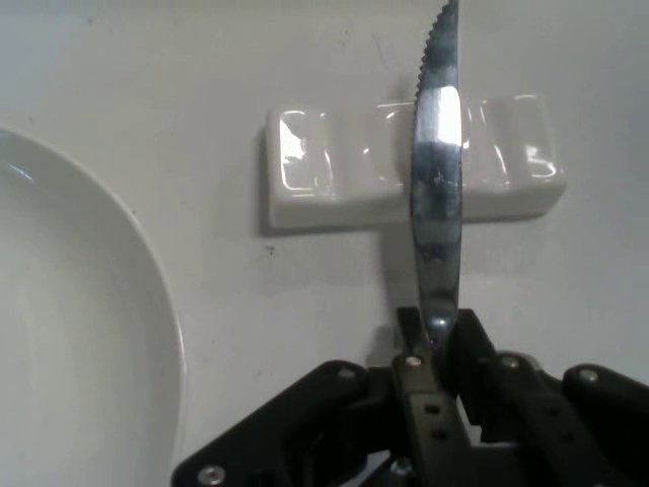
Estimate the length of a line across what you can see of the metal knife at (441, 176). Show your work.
True size ≈ 1.6 cm
Edge pixels: (410, 176), (461, 176)
Apparent size = 461 - 410 = 51 px
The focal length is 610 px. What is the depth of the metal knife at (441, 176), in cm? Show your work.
Depth = focal length * true size / apparent size = 610 * 1.6 / 51 = 19.1 cm
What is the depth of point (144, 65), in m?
0.24
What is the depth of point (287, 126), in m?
0.21
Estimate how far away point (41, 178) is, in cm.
19.8
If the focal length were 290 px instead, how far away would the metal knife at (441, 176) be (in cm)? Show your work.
Depth = focal length * true size / apparent size = 290 * 1.6 / 51 = 9.1 cm
